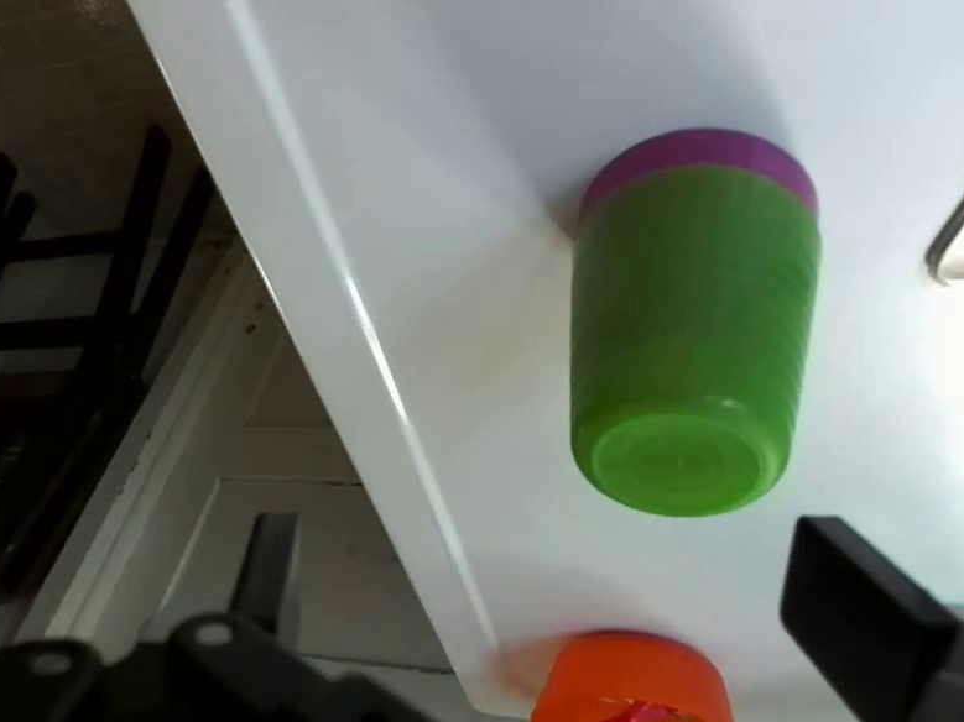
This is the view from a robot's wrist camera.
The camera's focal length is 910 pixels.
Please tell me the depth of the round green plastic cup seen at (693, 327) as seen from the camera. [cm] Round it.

23 centimeters

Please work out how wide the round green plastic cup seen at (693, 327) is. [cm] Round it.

6 centimeters

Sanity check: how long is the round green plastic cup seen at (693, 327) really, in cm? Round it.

12 centimeters

